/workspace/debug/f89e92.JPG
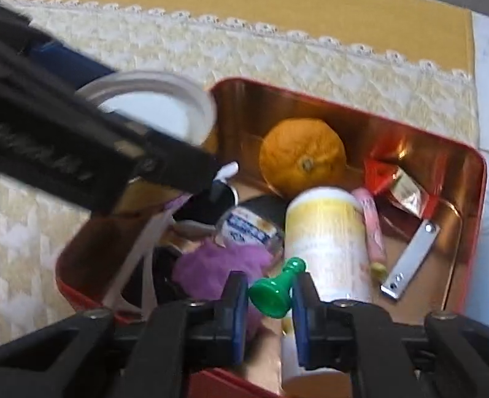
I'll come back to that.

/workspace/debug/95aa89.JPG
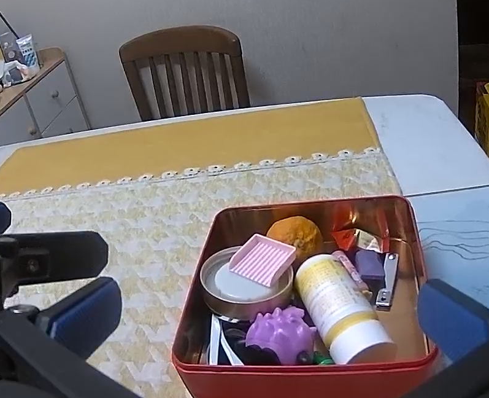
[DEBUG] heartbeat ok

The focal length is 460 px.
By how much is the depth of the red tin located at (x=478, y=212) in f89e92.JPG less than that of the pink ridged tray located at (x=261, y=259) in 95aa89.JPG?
16.5 cm
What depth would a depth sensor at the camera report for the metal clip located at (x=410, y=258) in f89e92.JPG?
25.7 cm
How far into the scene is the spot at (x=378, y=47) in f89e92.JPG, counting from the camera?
43.7 cm
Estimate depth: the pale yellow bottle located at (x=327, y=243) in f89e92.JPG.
22.4 cm
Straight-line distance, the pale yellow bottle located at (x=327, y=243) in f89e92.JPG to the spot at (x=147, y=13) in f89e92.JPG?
40.8 cm
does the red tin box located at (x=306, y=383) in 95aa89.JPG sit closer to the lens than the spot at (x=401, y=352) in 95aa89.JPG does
yes
